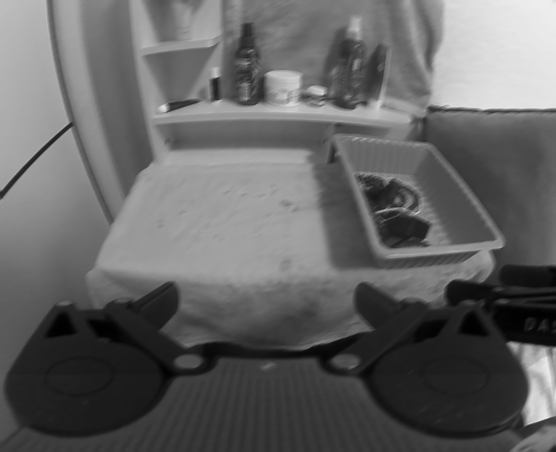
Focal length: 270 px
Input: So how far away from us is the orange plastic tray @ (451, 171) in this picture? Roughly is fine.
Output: About 39 centimeters.
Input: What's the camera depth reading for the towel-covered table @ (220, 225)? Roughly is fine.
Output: About 36 centimeters.
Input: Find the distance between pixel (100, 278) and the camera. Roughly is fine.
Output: About 30 centimeters.
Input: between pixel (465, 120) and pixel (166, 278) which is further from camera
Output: Pixel (465, 120).
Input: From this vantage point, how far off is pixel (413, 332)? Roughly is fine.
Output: About 7 centimeters.
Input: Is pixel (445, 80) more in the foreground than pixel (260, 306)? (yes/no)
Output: No.
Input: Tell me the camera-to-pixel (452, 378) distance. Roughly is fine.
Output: About 5 centimeters.
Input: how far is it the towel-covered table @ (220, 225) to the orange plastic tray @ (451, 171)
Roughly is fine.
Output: About 39 centimeters.
